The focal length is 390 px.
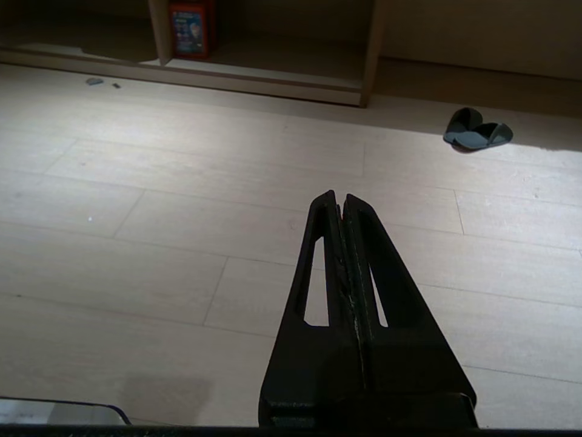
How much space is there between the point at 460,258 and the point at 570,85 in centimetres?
134.7

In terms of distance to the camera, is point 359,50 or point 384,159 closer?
point 384,159

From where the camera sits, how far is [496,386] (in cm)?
73.7

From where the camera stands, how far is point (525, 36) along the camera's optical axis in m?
1.702

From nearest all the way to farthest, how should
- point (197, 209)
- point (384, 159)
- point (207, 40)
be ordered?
point (197, 209)
point (384, 159)
point (207, 40)

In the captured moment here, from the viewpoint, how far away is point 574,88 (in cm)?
171.0

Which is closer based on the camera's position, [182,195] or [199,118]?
[182,195]

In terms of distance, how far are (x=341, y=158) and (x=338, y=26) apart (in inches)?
33.75

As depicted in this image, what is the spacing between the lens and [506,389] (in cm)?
73.3

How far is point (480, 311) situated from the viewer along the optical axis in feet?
2.827

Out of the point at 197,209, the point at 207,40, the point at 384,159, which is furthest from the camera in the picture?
the point at 207,40

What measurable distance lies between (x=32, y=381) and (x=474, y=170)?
1267 mm

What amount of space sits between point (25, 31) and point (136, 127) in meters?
0.866

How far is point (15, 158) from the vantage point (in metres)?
1.209

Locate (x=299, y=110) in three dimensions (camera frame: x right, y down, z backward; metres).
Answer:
(0.035, -0.406, -1.480)

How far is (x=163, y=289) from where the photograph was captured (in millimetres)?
887

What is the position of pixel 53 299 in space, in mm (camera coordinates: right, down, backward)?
(-507, 173, -859)

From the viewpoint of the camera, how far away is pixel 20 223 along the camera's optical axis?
1.016m

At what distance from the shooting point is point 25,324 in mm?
814

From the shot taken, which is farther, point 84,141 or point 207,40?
point 207,40

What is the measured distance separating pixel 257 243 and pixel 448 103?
1071mm

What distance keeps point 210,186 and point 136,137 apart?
1.192ft

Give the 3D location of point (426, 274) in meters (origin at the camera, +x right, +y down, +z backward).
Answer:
(0.330, 0.134, -0.937)
